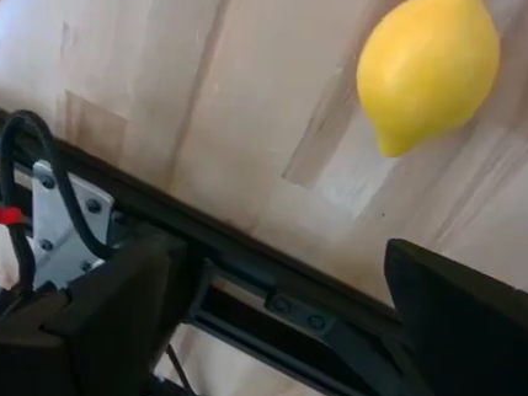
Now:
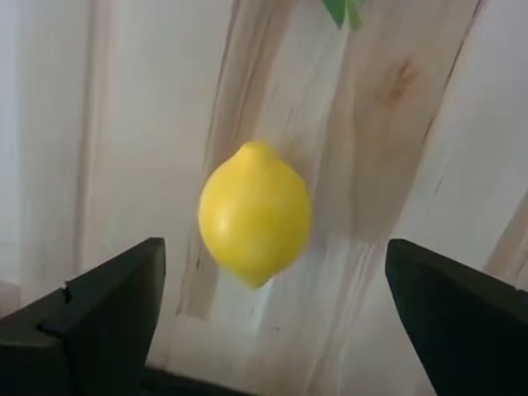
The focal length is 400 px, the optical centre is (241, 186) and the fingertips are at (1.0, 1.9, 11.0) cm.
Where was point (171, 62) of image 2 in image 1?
out of view
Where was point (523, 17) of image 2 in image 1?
out of view
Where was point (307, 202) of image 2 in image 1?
[494, 65]
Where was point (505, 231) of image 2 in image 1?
out of view
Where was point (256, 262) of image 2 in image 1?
[411, 123]
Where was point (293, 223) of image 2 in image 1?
[470, 85]
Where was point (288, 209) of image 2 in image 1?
[477, 67]
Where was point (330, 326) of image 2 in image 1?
[441, 223]
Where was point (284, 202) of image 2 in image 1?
[475, 57]
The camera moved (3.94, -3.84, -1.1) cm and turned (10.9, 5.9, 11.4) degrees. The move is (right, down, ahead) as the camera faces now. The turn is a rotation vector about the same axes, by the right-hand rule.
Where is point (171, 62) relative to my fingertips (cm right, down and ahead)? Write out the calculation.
Match in image 1: out of view, so can't triangulate
Estimated depth: about 17.9 cm
Right of the camera = (x - centre x) * depth / focal length = (171 - 241) * 17.9 / 400 = -3.1 cm
Down from the camera = (y - centre y) * depth / focal length = (62 - 186) * 17.9 / 400 = -5.5 cm
Offset = (right, down, depth) - fingertips = (-3.1, -5.5, 17.9) - (1.0, 1.9, 11.0) = (-4.1, -7.4, 6.9) cm
Between the fingers? no
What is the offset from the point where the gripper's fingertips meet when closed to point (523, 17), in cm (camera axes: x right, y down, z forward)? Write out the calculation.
Match in image 1: out of view, so can't triangulate
Estimated depth: about 16.2 cm
Right of the camera: about 11.6 cm
Down from the camera: about -6.9 cm
Offset = (right, down, depth) - fingertips = (11.6, -6.9, 16.2) - (1.0, 1.9, 11.0) = (10.6, -8.8, 5.2) cm
Between the fingers? no
